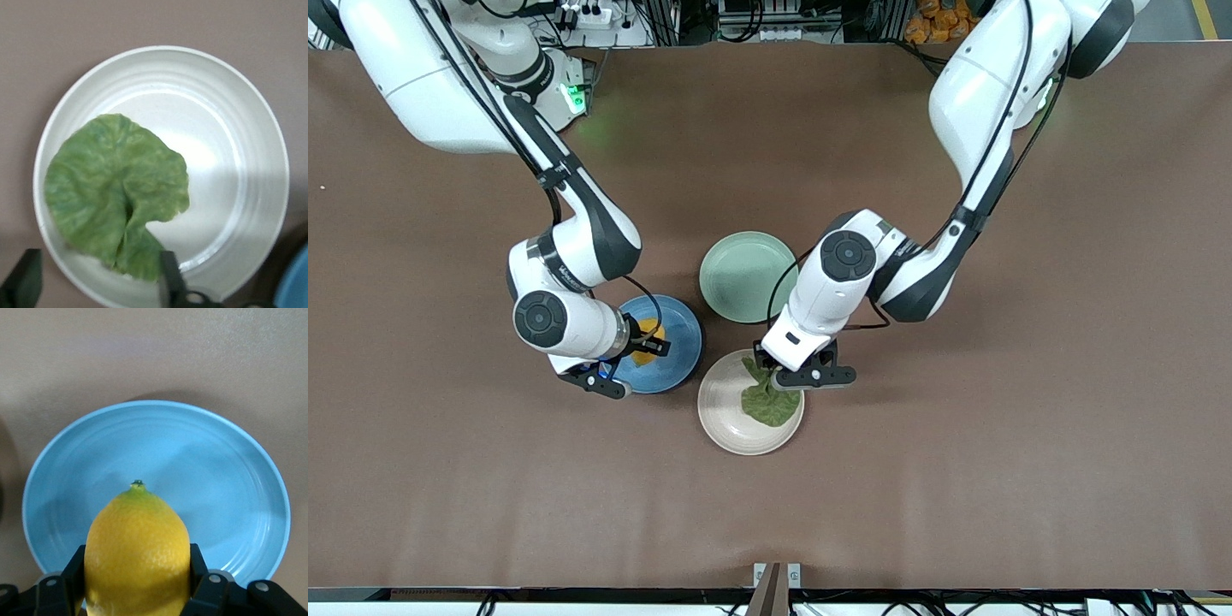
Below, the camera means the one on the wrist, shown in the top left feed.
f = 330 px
<question>Please state the horizontal and vertical adjustment that aligns the gripper's axis with the lettuce at [114, 190]. In m, please. A rough figure will do.</question>
<answer>Right 0.01 metres, then up 0.03 metres.</answer>
<question>The lettuce at [114, 190] — depth, in m? A rough figure will do.</question>
<answer>0.24 metres.</answer>
